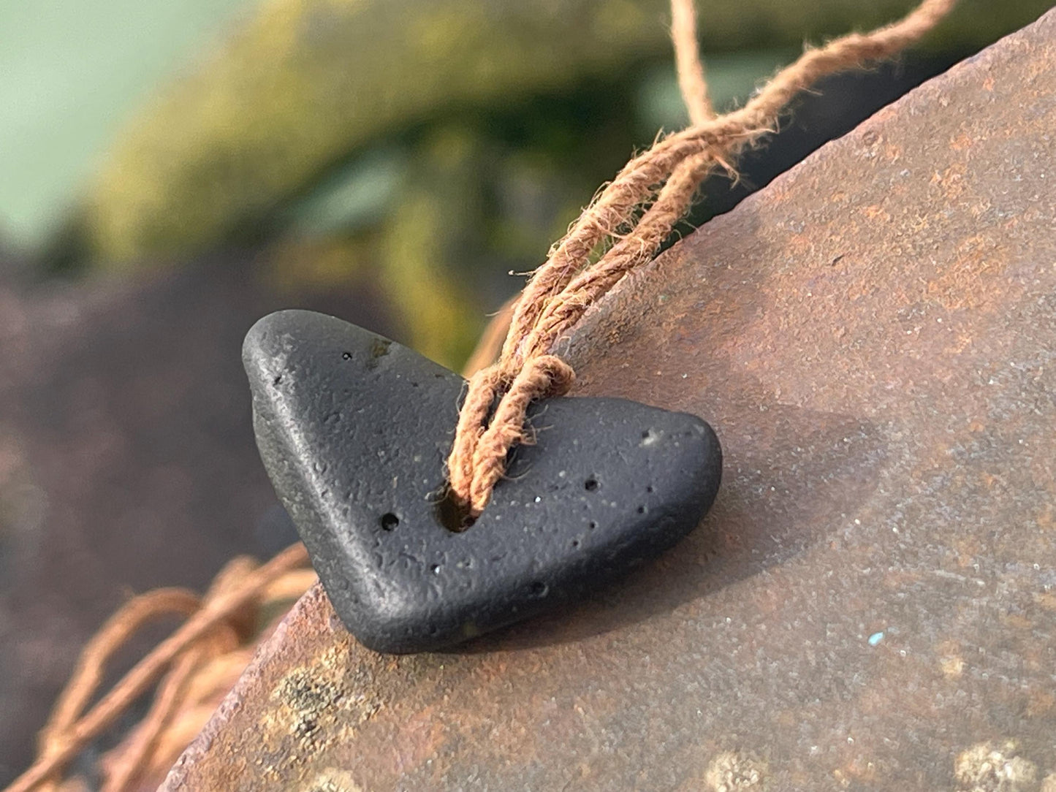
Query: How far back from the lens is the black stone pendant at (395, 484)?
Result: 99 millimeters
